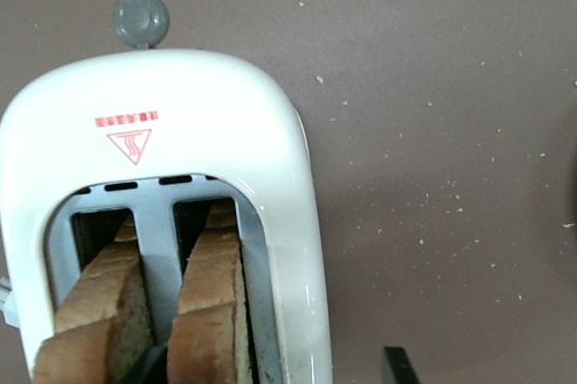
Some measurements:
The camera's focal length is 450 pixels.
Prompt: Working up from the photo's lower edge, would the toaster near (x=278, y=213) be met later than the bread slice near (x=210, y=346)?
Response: Yes.

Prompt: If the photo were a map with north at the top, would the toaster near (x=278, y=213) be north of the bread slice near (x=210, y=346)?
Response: Yes.

